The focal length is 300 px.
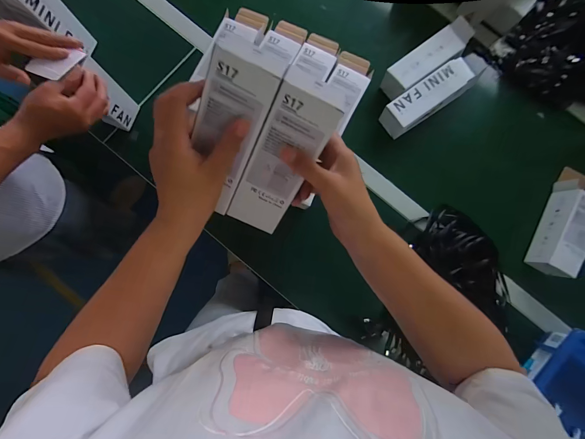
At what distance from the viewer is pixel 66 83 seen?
1.495 feet

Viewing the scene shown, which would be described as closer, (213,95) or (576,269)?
(213,95)

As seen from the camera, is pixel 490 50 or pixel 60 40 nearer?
pixel 60 40

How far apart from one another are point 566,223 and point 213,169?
2.299 ft

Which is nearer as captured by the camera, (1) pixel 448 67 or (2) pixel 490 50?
(1) pixel 448 67

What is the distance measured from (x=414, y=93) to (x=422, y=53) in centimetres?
9.1

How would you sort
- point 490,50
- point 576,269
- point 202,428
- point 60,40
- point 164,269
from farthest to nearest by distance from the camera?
point 490,50 → point 576,269 → point 60,40 → point 164,269 → point 202,428

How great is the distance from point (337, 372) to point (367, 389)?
2.7 centimetres

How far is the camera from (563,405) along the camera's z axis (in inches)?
23.20

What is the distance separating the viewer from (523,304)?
63.3 cm

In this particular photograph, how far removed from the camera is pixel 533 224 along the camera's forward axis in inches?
26.11

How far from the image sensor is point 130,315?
297mm

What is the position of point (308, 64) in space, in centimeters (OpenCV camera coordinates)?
(2.7, -25.7, 48.9)

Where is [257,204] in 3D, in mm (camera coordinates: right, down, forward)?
(-41, -18, 348)

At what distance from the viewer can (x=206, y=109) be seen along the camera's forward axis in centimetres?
28.3

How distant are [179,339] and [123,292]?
263 mm

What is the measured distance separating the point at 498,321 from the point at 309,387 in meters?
0.568

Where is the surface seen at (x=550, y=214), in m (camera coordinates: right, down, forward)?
(0.553, -0.012, 0.632)

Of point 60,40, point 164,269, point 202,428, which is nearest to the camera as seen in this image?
point 202,428

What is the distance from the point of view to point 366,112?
70.9 cm

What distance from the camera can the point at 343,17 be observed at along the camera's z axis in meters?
0.669

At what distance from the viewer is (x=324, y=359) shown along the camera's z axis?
0.870 ft

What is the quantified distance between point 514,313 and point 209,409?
68.5cm
